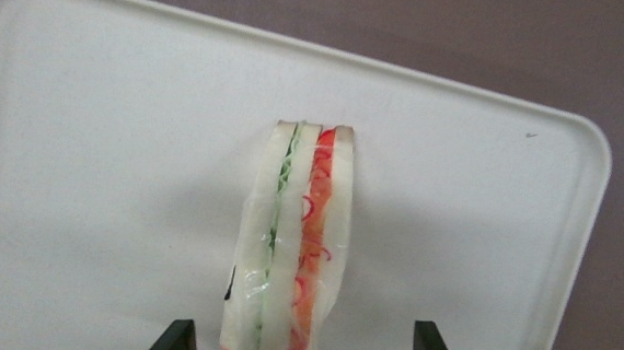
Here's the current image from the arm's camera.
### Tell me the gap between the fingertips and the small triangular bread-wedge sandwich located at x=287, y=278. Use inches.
The fingertips are 1.3 inches from the small triangular bread-wedge sandwich located at x=287, y=278.

